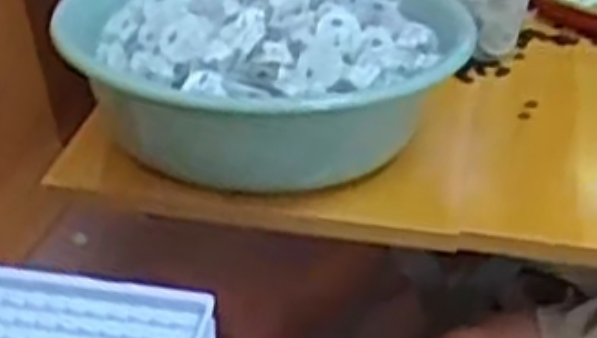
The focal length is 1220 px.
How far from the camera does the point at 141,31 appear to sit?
2.920 ft

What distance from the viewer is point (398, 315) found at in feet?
4.48

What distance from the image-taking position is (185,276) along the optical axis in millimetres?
1316

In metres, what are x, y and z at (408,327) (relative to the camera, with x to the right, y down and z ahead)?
(0.124, 0.180, 1.376)

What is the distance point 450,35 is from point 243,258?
452mm

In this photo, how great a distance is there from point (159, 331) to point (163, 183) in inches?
9.38

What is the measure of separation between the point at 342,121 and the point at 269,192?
0.245 feet

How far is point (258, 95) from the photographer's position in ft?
2.65

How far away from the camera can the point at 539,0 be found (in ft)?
3.71

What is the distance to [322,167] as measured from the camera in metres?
0.87

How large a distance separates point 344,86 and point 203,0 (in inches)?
5.58

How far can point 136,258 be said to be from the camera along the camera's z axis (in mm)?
1304

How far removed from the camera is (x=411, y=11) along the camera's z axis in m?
0.91

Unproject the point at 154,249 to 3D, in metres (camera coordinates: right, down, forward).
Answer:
(-0.153, 0.085, 1.280)

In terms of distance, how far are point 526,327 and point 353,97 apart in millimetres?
240

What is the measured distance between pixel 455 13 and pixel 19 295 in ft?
1.52

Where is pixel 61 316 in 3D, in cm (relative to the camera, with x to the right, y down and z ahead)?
(-12.4, 7.7, 62.7)

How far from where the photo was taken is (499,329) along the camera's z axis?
2.984 ft
